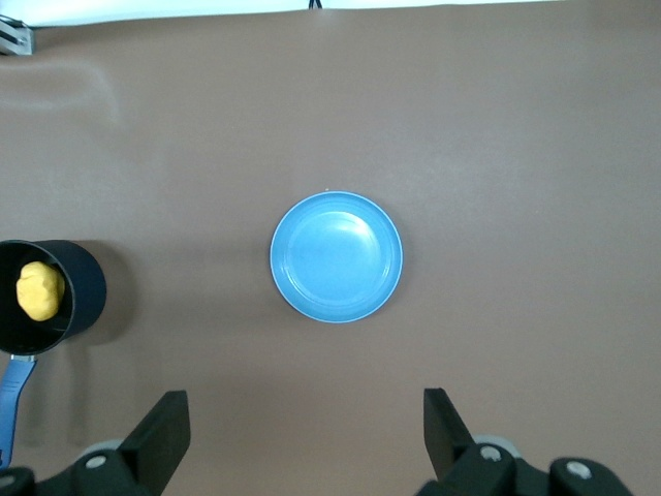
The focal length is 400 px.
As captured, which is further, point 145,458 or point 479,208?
point 479,208

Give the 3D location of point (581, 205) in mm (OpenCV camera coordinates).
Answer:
(367, -66, 585)

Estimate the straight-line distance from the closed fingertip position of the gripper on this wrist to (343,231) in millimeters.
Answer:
452

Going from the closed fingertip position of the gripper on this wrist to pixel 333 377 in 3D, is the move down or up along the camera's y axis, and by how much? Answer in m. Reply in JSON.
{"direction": "down", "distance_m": 0.145}

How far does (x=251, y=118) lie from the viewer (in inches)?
24.09

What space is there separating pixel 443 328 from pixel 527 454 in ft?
0.793

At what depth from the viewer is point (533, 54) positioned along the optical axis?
0.572 meters

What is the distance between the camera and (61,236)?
2.141ft

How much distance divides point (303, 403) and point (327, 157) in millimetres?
392

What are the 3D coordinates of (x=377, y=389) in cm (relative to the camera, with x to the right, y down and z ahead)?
(7.0, 22.1, 63.3)

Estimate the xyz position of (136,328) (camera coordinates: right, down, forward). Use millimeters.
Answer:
(-324, 130, 656)

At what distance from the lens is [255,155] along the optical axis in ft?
2.022

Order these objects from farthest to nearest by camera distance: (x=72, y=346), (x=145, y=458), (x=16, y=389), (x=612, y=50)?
(x=72, y=346) > (x=16, y=389) > (x=612, y=50) > (x=145, y=458)

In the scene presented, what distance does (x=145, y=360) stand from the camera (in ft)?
2.165

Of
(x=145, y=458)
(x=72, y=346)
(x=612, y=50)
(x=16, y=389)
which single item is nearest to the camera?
(x=145, y=458)

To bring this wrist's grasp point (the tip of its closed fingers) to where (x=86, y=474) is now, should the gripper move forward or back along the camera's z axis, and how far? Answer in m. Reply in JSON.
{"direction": "back", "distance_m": 0.066}

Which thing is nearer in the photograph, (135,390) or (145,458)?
(145,458)

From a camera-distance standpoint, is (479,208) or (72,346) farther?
(72,346)

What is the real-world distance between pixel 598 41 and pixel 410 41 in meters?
0.265

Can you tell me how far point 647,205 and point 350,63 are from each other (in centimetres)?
48.2

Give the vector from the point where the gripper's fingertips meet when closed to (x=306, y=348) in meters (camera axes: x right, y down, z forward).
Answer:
(-0.032, 0.098, 0.473)

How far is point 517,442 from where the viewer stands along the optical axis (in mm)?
622

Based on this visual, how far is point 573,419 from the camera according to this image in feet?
2.010

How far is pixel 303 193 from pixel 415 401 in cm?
37.1

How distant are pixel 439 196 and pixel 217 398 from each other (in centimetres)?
48.0

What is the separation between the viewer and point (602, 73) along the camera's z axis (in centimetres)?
56.7

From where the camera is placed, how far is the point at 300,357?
63.9 centimetres
